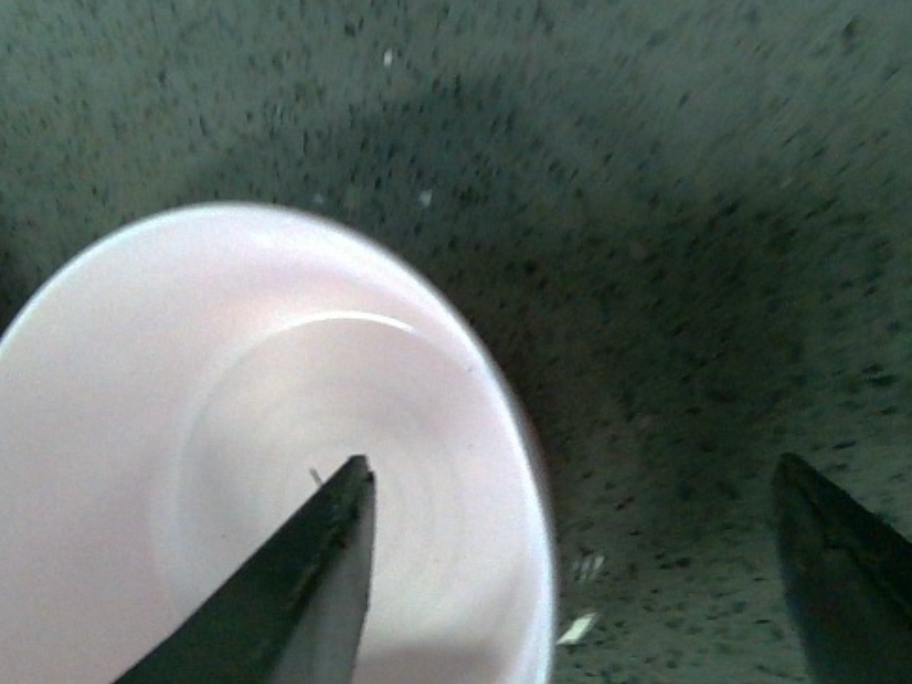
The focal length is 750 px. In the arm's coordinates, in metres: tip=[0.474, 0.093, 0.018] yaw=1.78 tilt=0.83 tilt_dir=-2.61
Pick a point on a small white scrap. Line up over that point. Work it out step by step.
Small white scrap: at (579, 628)
Where the gripper would land: (626, 485)
Gap right in the image ≈ -0.010 m
Gap up in the image ≈ -0.027 m
Image right, in the arm's axes = (cos(yaw), sin(yaw)) = (cos(1.78), sin(1.78)) = (-0.208, 0.978)
Image up, in the arm's axes = (-sin(yaw), cos(yaw)) = (-0.978, -0.208)
Move = gap right × image right + gap up × image up = -0.010 × (-0.208, 0.978) + (-0.027) × (-0.978, -0.208) = (0.028, -0.004) m
Target = tip + move = (0.474, 0.093) + (0.028, -0.004) = (0.502, 0.089) m
Distance to move = √(0.028² + (-0.004)²) = 0.028 m
Lined up already (within 0.02 m)? 0.028 ≥ 0.02, so no
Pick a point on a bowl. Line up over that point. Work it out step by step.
Bowl: at (219, 351)
Where the gripper would land: (626, 485)
Gap right in the image ≈ -0.085 m
Gap up in the image ≈ 0.027 m
Image right, in the arm's axes = (cos(yaw), sin(yaw)) = (cos(1.78), sin(1.78)) = (-0.208, 0.978)
Image up, in the arm's axes = (-sin(yaw), cos(yaw)) = (-0.978, -0.208)
Move = gap right × image right + gap up × image up = -0.085 × (-0.208, 0.978) + 0.027 × (-0.978, -0.208) = (-0.009, -0.089) m
Target = tip + move = (0.474, 0.093) + (-0.009, -0.089) = (0.465, 0.004) m
Distance to move = √((-0.009)² + (-0.089)²) = 0.089 m
Lined up already (within 0.02 m)? 0.089 ≥ 0.02, so no
